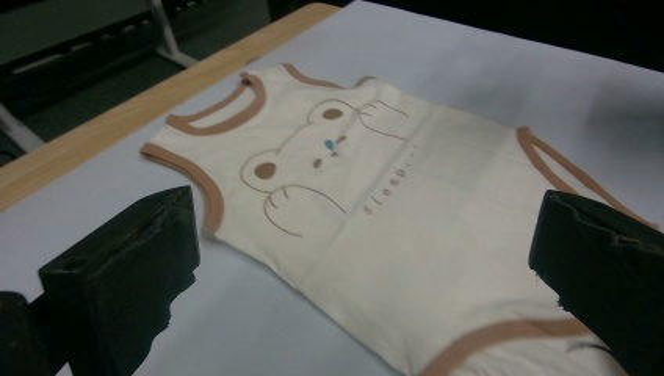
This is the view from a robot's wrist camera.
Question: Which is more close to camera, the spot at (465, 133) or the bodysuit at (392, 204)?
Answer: bodysuit at (392, 204)

